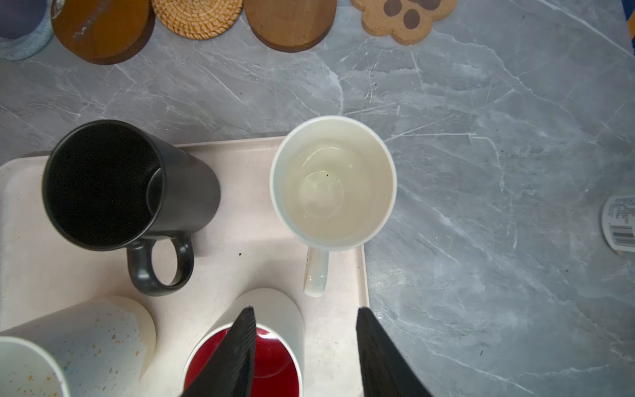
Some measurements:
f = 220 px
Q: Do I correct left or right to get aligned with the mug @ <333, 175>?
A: Right.
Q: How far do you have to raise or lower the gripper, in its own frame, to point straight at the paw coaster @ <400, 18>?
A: 14.4 centimeters up.
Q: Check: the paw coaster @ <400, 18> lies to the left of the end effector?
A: No.
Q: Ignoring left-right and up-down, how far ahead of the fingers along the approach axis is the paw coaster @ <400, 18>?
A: 26.2 centimeters.
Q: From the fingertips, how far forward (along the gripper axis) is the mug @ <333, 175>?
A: 16.6 centimeters.
